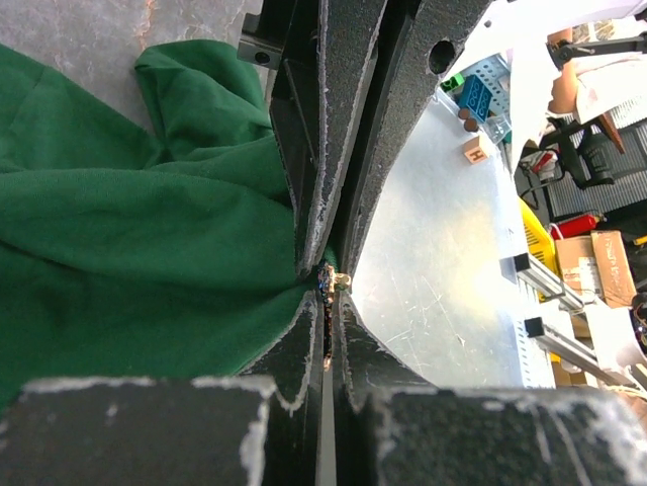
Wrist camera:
Question: Where along the depth axis is pixel (559, 129), counting from the camera (cm)? Format: JSON
Answer: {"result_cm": 341.3}

Question: What distance is pixel (418, 348) from the camera at (cm)? Format: JSON
Answer: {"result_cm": 44.7}

Question: what is the distance from camera to pixel (181, 37) minus the distance to pixel (88, 103)
I need it in cm. Format: JSON
Answer: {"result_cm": 8.8}

Question: Relative to pixel (404, 125), how far back does pixel (118, 193) sit (cm)? Format: JSON
Answer: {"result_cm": 6.5}

Question: Estimate how far pixel (181, 37) lies from pixel (118, 193) in the physical scene. I need it in cm. Format: JSON
Answer: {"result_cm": 22.3}

Question: How far back from the lens is pixel (587, 232) (cm)? Format: JSON
Answer: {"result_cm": 339.8}

Question: dist pixel (404, 125) to pixel (88, 103) (cm)? Format: JSON
Answer: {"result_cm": 22.9}

